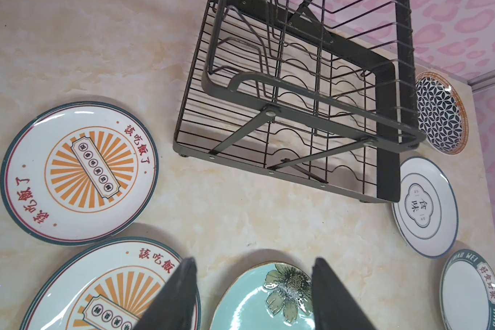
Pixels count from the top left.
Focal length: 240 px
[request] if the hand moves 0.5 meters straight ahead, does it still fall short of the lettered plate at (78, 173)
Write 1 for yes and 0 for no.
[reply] 0
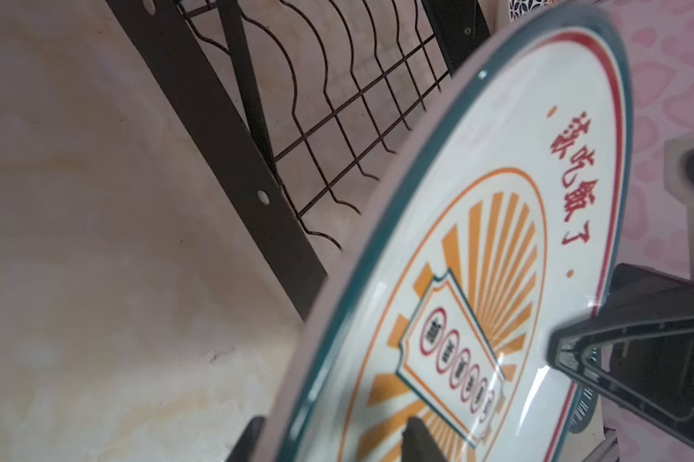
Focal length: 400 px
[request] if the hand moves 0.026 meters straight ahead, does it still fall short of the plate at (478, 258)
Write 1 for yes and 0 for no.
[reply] 1
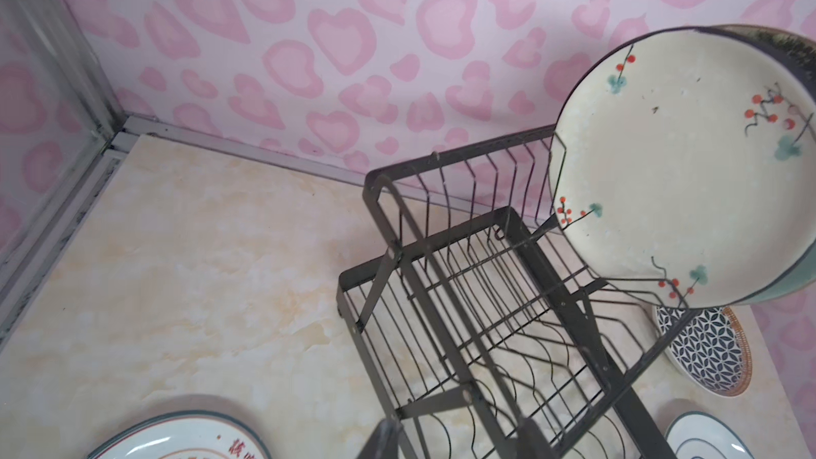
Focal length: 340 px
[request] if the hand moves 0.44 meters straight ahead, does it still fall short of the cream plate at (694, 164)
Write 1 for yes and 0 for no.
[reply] 0
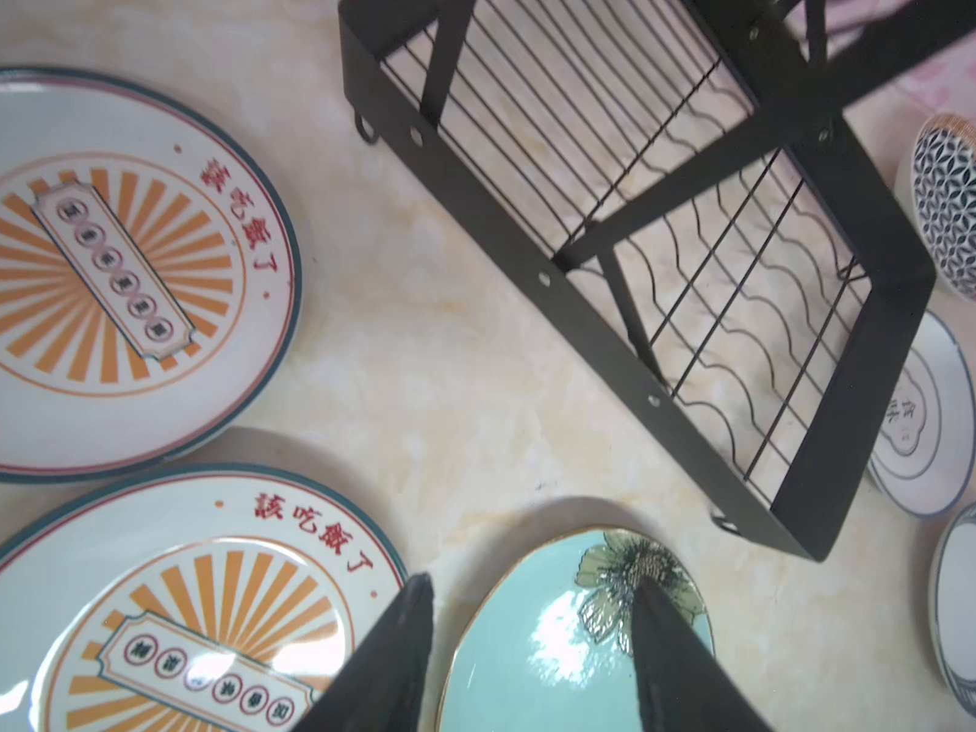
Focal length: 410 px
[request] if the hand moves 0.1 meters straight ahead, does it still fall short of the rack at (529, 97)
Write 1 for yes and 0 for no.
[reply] 1
